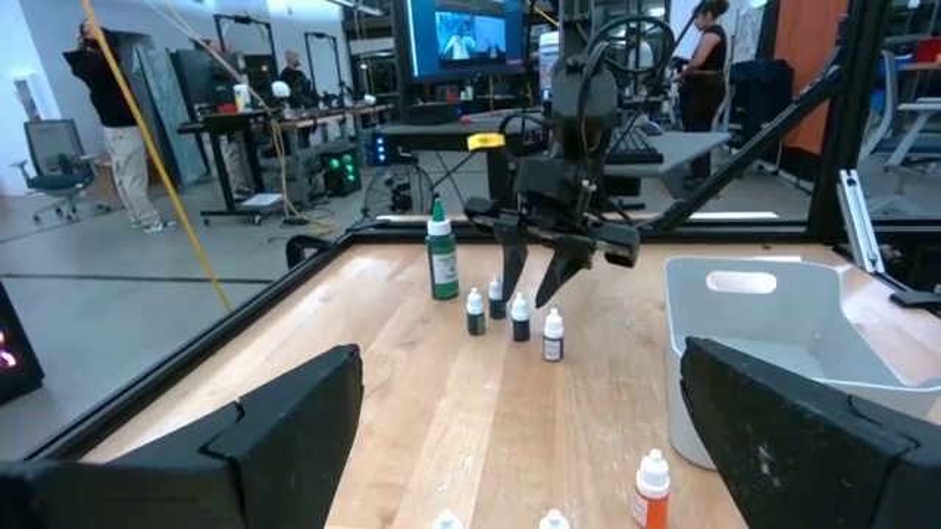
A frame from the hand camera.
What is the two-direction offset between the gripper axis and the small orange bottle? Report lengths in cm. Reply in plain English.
Needs 8.7 centimetres to the right and 14.5 centimetres down to point at the small orange bottle.
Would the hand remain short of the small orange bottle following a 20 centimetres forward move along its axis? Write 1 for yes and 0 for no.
0
